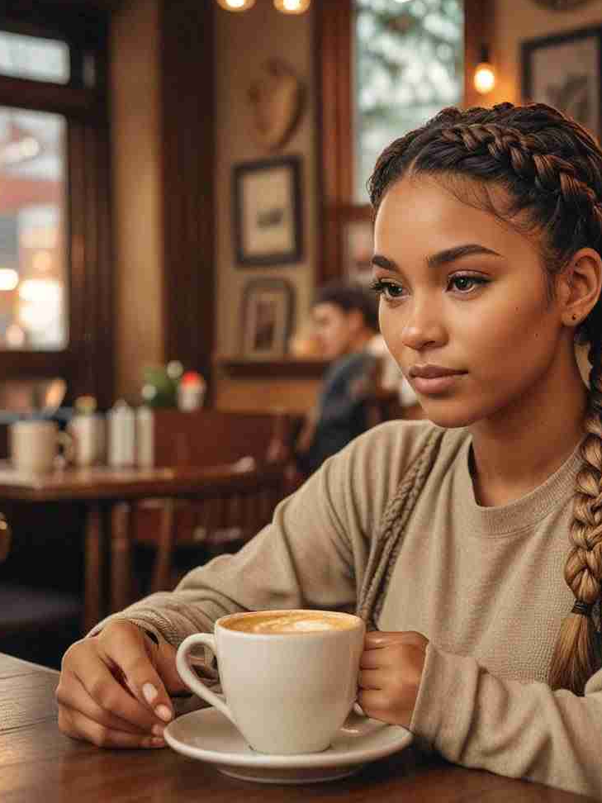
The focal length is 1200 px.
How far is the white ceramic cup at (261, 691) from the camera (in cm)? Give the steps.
Edge pixels: (176, 670), (358, 670)
Real size ~ 13.1 cm
Size in pixels = 358 - 176 = 182 px
Depth = focal length * real size / size in pixels = 1200 * 13.1 / 182 = 86.4 cm
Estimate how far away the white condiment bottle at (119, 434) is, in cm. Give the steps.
Edge pixels: (121, 401), (121, 468)
Real size ~ 23.2 cm
Size in pixels = 468 - 401 = 67 px
Depth = focal length * real size / size in pixels = 1200 * 23.2 / 67 = 415.5 cm
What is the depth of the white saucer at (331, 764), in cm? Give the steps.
Edge pixels: (164, 731), (403, 750)
Real size ~ 17.6 cm
Size in pixels = sqrt((403 - 164)**2 + (750 - 731)**2) = 240 px
Depth = focal length * real size / size in pixels = 1200 * 17.6 / 240 = 88.0 cm
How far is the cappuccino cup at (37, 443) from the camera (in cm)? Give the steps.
Edge pixels: (37, 418), (37, 474)
Real size ~ 18.1 cm
Size in pixels = 474 - 418 = 56 px
Depth = focal length * real size / size in pixels = 1200 * 18.1 / 56 = 387.9 cm
